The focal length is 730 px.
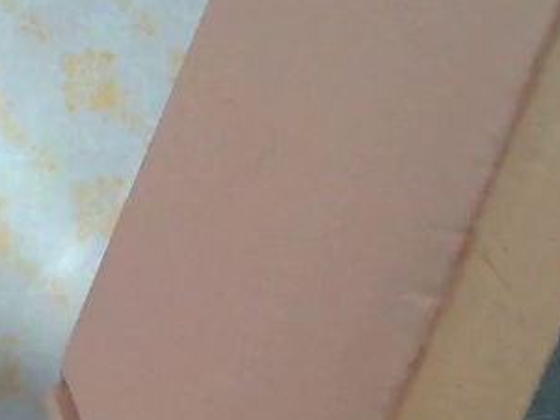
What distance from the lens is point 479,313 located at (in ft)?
0.275

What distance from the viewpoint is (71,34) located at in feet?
1.769

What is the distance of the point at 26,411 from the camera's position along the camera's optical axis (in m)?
0.476

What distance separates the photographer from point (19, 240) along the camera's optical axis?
0.491m

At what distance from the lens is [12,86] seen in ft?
1.651

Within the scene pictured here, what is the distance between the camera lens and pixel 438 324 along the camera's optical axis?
0.267ft

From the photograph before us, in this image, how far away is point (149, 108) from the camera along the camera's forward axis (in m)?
0.574

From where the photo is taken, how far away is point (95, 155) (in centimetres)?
53.8

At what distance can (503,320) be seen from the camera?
0.281 ft

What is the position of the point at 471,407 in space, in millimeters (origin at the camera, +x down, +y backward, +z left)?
(23, -85, -21)
